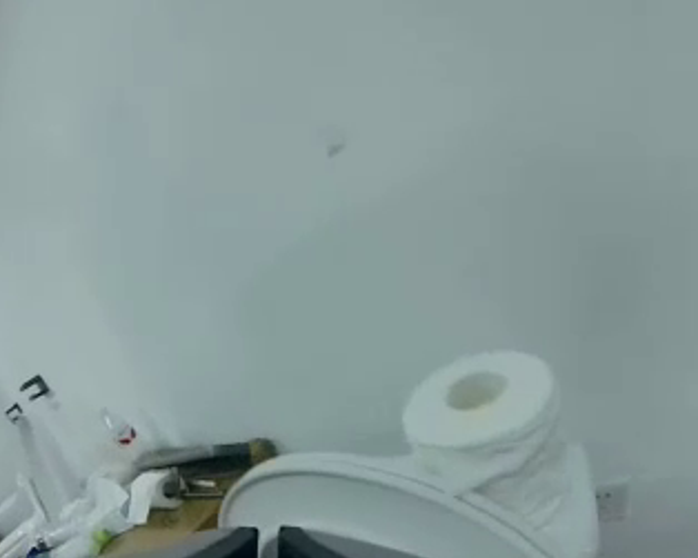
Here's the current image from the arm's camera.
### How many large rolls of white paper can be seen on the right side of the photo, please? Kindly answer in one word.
One

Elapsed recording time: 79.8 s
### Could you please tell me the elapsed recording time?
The elapsed recording time is 79.8 s.

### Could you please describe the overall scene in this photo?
A roll of white paper rests on a white, rounded object in front of a plain, pale wall. To the left is a cluttered group of items, including a dark cylindrical object, crumpled white material and some white pieces with black ends. The tips of what seem to be dark gripper fingers show at the bottom edge.

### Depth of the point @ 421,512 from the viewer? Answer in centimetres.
about 17.3 cm

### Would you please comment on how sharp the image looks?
Rather soft and slightly blurry.

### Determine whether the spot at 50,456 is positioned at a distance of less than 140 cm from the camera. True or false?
true

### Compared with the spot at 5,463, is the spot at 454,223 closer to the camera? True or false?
true

